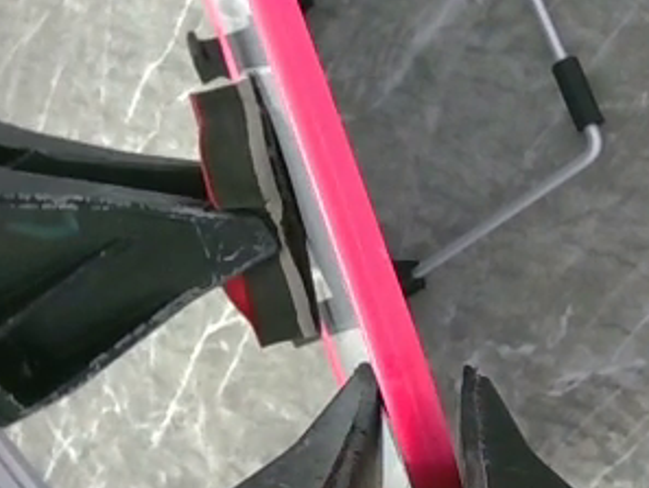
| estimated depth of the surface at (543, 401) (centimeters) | 33.1 |
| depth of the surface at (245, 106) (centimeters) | 22.4 |
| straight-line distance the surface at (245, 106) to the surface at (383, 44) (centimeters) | 17.6 |
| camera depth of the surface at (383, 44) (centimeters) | 38.6 |
